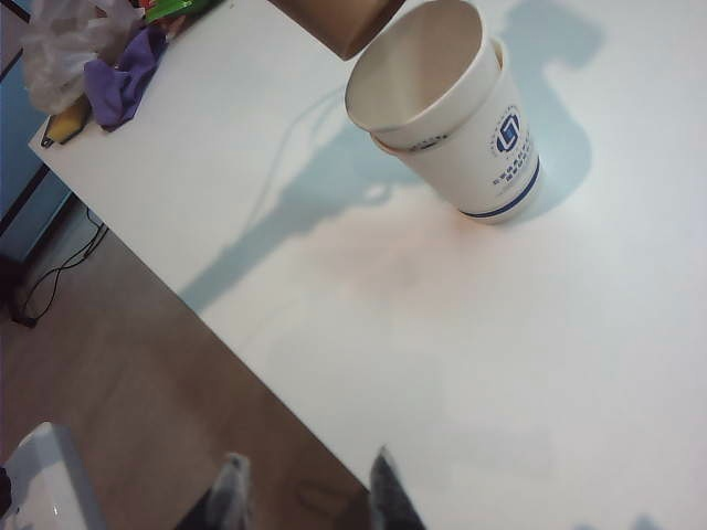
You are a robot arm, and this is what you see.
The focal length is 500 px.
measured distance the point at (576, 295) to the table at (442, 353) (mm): 76
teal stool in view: no
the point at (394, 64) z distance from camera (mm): 257
